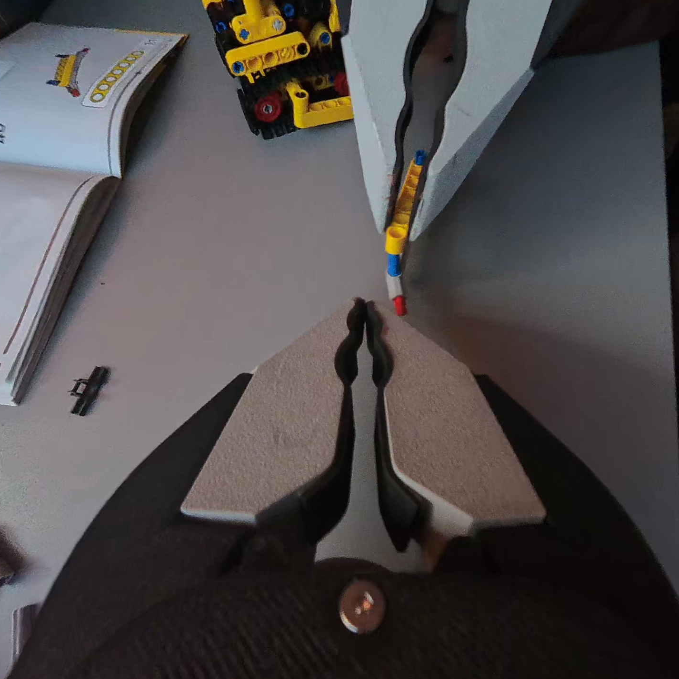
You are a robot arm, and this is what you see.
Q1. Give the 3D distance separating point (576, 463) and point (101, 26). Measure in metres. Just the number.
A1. 0.357

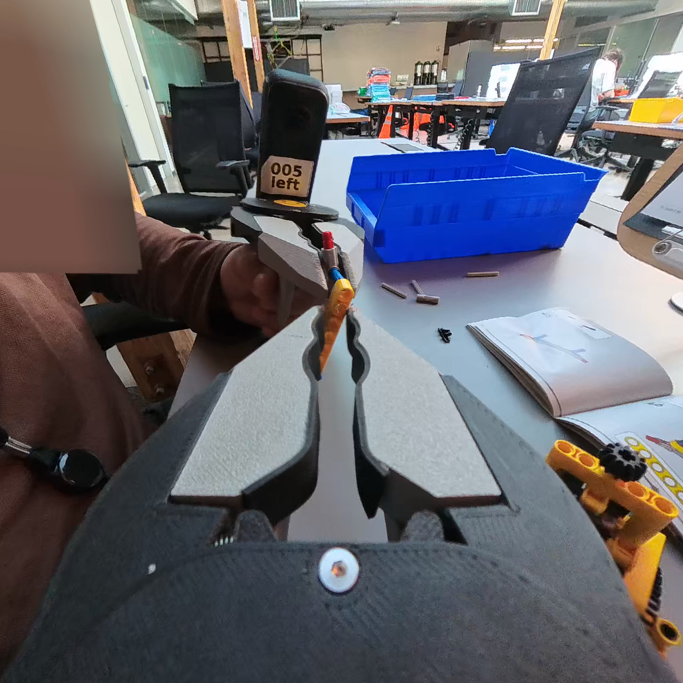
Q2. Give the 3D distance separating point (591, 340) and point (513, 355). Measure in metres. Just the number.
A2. 0.071

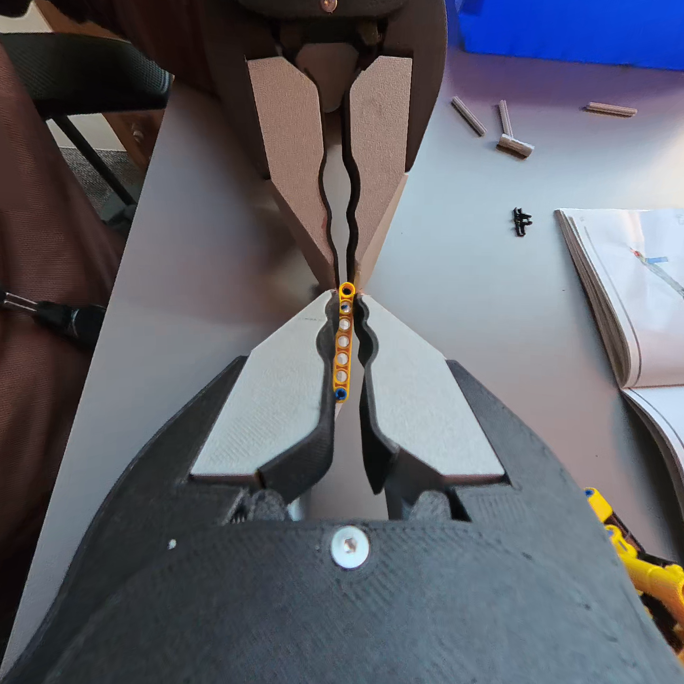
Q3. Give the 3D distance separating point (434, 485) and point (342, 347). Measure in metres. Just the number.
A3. 0.083

